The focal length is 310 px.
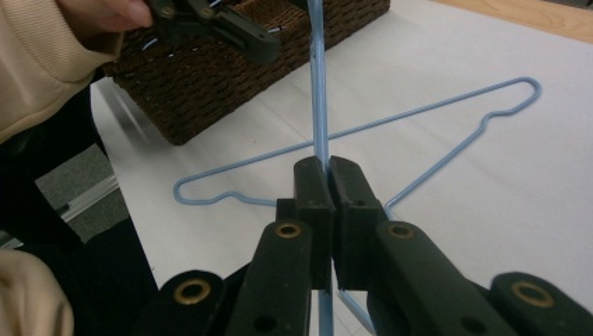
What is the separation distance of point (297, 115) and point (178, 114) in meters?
0.14

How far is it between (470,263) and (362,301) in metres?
0.09

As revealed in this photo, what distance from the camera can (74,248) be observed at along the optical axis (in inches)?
21.62

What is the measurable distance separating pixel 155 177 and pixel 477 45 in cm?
41.4

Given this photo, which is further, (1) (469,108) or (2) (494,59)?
(2) (494,59)

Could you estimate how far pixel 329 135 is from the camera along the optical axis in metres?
0.33

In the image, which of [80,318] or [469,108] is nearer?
[469,108]

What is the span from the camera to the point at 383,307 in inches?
2.68

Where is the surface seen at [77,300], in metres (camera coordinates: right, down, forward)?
(-0.263, 0.160, 0.363)

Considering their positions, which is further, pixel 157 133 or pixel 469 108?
pixel 157 133

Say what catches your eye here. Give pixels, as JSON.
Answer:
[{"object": "loose hanger", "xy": [368, 126]}, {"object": "clamped hanger", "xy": [320, 105]}]

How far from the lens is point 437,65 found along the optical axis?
36.1cm

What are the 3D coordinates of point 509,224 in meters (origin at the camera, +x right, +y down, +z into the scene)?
(0.166, 0.045, 0.235)

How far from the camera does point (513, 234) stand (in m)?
0.23

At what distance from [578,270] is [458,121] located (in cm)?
15.6

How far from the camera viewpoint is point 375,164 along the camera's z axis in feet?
0.97

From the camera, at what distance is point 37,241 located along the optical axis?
50.3 cm

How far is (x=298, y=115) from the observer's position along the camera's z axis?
14.21 inches
